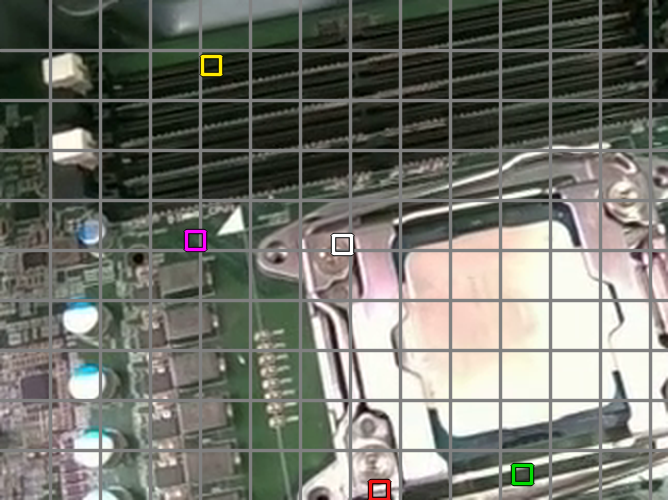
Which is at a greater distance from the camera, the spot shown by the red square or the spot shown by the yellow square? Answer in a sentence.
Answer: The spot shown by the yellow square is farther.
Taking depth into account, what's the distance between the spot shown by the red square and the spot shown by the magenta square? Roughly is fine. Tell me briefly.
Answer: 3 inches
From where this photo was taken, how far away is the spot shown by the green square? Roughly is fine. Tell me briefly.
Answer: Maybe 7 inches.
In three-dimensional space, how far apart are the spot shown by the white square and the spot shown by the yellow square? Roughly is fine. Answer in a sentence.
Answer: That's roughly 2 inches.
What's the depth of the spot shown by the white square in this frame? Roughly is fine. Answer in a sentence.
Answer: Its depth is about 7 inches.
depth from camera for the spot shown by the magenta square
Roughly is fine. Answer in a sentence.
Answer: The camera is 8 inches from the spot shown by the magenta square.
